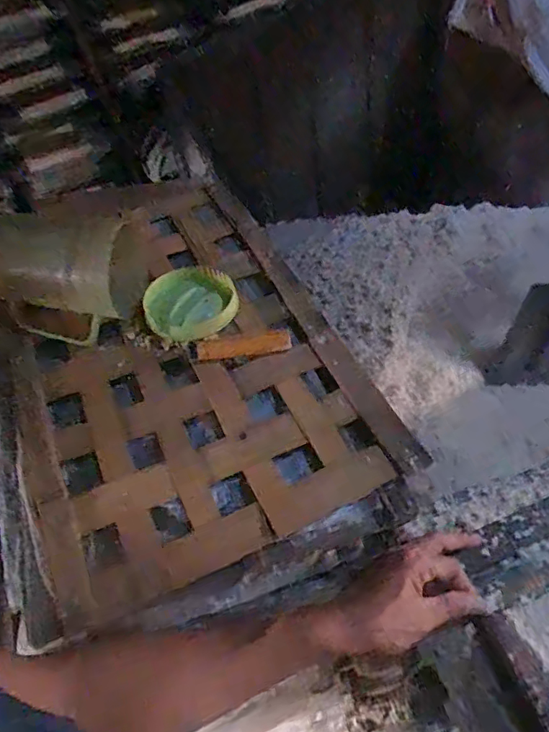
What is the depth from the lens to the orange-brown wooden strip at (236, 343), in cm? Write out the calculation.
Edges: (191, 352), (292, 339)
Actual size across the view: about 11.4 cm
Size in pixels = sqrt((292 - 191)^2 + (352 - 339)^2) = 102 px
Focal length: about 550 px
Depth = focal length * actual size / size in pixels = 550 * 11.4 / 102 = 61.5 cm
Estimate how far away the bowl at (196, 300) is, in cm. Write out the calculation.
Edges: (142, 303), (239, 303)
Actual size across the view: about 11.6 cm
Size in pixels = 239 - 142 = 97 px
Depth = focal length * actual size / size in pixels = 550 * 11.6 / 97 = 65.8 cm
